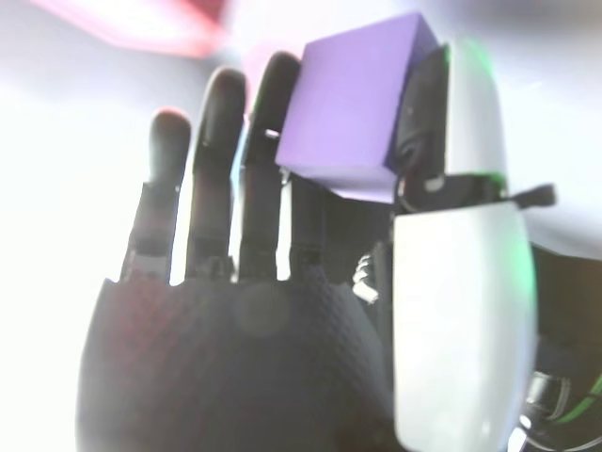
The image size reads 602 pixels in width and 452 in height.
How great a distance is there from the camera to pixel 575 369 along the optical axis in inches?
18.38

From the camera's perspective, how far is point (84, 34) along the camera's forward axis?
0.243 m

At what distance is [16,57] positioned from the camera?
21.7 cm

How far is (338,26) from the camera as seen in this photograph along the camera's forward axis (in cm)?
14.1

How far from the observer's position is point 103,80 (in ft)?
0.896

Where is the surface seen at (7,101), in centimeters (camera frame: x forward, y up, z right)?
(22.8, 11.6, -24.2)

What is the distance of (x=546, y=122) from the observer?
0.148m

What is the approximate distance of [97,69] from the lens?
265 millimetres

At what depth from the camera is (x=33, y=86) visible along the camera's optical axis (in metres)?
0.237

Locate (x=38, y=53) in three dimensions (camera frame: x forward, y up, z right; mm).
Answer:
(226, 154, -215)

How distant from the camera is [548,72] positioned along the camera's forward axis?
112 millimetres

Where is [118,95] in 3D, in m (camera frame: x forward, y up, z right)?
(0.289, 0.147, -0.183)
